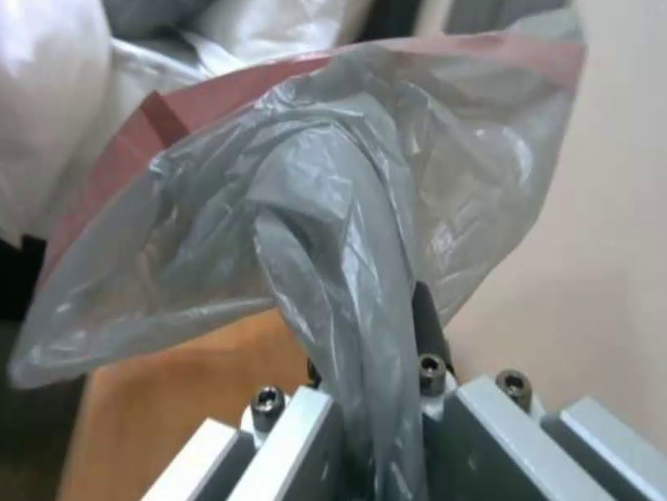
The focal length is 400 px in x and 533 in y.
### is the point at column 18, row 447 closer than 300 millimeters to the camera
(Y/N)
N

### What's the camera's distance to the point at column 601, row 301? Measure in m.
0.336

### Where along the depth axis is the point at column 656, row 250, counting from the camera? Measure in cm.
30.1

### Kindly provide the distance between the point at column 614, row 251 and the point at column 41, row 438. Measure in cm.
89.8

